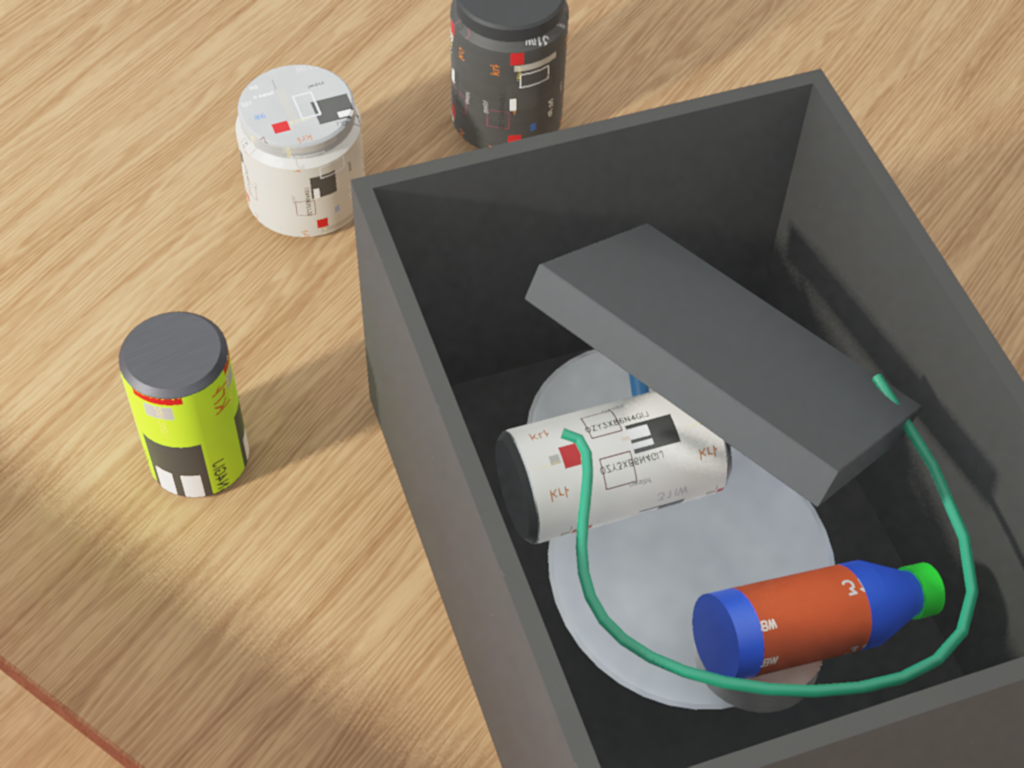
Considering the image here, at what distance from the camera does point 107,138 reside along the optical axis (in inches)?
48.36

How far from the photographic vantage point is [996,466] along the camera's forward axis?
873 mm

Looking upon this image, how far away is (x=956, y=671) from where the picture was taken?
0.98m

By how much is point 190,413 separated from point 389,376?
12.3 cm

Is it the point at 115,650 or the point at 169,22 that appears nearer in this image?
the point at 115,650

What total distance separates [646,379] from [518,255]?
177 millimetres

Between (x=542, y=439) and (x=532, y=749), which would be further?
(x=542, y=439)

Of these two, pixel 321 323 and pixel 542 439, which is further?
pixel 321 323

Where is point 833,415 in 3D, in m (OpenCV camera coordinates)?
(0.174, 0.017, 0.860)

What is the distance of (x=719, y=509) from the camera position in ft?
3.19

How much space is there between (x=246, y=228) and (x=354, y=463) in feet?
0.74

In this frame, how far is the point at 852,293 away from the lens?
0.99 meters

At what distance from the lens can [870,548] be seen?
1.03 meters

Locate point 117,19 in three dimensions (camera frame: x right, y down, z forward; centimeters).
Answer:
(-32.5, -30.0, 130.6)

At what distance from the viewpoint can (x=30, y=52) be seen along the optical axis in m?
1.28

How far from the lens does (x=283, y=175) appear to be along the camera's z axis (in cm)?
111.5

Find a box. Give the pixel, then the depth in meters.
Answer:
(724, 358), 0.869 meters

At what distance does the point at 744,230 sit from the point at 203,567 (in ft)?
1.38
